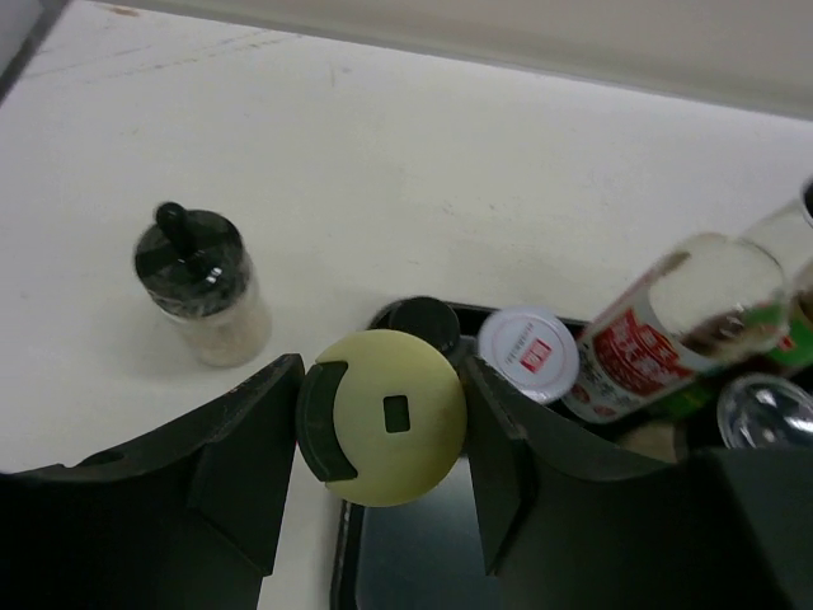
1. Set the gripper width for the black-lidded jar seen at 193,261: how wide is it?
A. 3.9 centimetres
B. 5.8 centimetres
B
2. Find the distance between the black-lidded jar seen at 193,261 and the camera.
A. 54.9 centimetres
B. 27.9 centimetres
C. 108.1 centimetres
B
